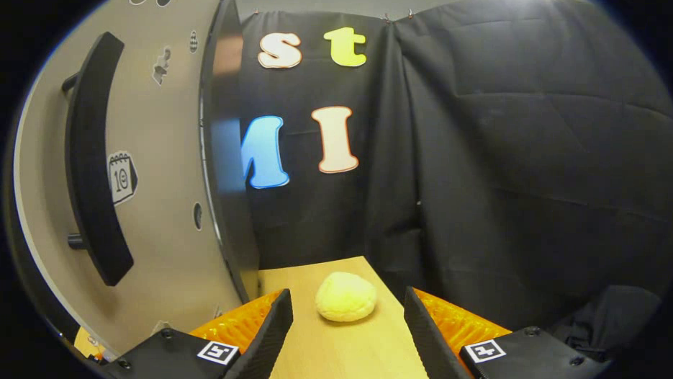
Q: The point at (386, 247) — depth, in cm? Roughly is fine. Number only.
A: 92
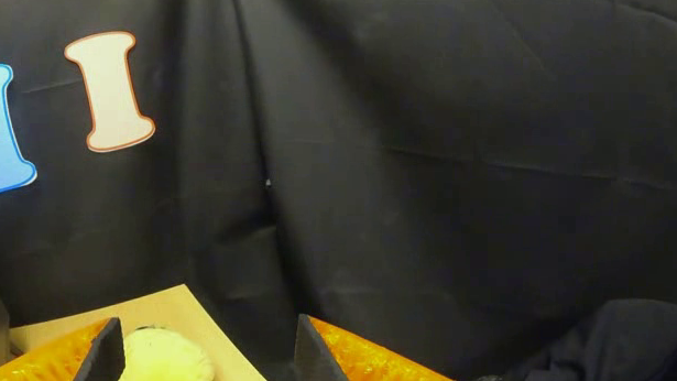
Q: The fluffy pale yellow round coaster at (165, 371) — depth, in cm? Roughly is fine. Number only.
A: 35
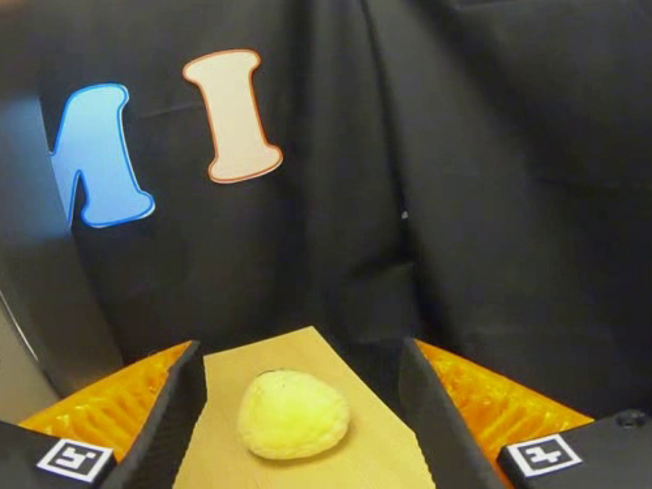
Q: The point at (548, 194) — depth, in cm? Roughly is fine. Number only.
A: 62
